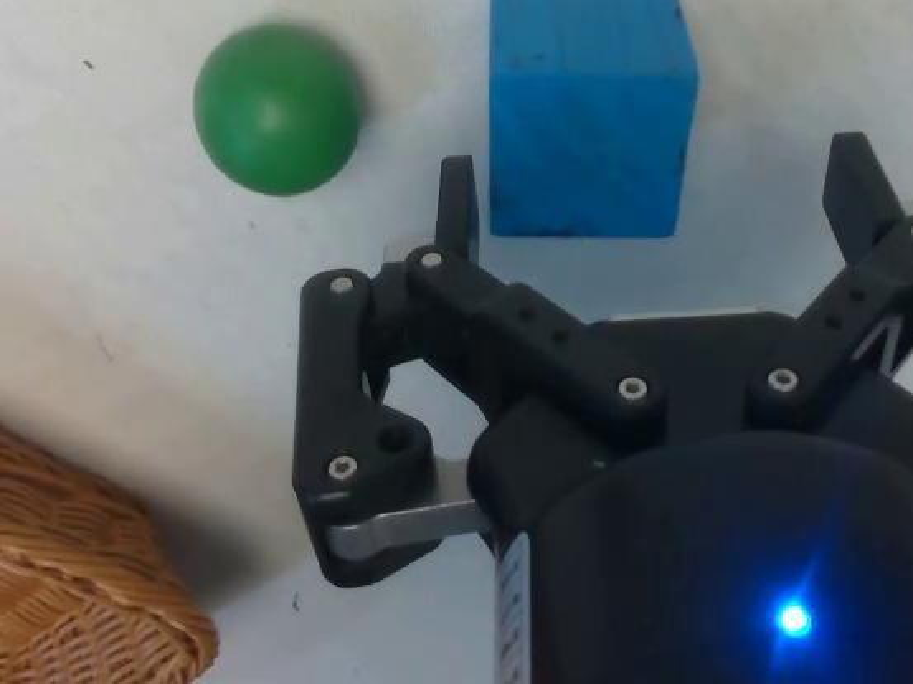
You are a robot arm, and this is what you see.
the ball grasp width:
4.3 centimetres
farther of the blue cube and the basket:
the basket
